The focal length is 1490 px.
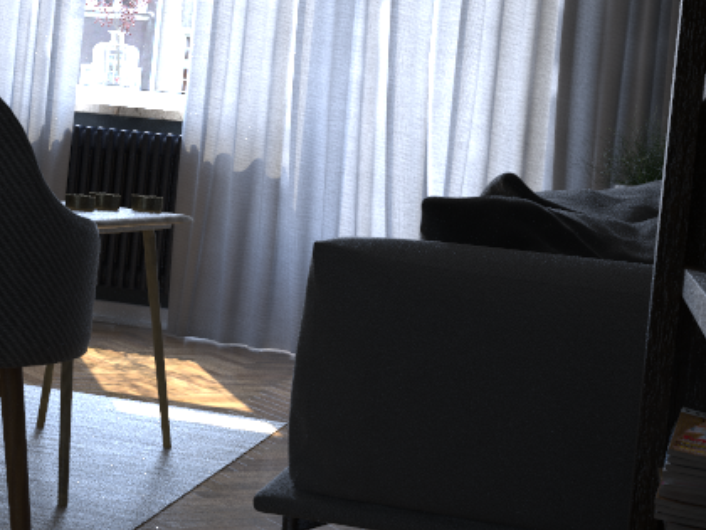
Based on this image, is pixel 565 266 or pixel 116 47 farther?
pixel 116 47

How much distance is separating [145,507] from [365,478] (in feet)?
2.95

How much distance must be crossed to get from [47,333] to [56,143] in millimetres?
3451

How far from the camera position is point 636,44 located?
5166mm

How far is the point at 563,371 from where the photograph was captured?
2.02 m

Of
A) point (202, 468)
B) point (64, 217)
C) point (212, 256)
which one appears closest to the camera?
point (64, 217)

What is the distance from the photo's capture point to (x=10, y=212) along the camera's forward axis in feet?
6.88

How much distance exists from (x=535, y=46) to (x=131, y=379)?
6.16 feet

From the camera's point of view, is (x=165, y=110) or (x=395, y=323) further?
(x=165, y=110)

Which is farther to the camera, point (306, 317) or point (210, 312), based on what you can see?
point (210, 312)

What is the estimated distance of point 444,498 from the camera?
208 cm

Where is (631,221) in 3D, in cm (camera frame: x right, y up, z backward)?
(46, 7, -251)

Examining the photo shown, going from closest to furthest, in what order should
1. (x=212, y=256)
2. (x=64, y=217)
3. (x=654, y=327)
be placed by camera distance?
(x=654, y=327) < (x=64, y=217) < (x=212, y=256)

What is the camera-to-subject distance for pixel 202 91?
5.45 metres

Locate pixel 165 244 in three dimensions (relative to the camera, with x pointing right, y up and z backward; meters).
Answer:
(-0.71, 0.08, -5.58)

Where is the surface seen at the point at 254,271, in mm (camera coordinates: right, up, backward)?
(-360, -24, -5437)

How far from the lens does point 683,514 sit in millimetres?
1518

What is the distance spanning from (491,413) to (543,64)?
3309mm

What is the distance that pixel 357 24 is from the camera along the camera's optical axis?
5.31 metres

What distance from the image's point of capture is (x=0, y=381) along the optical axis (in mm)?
2258

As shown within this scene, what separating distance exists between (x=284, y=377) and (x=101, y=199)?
65.6 inches

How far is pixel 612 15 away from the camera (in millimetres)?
5149

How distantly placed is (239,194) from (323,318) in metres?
3.34
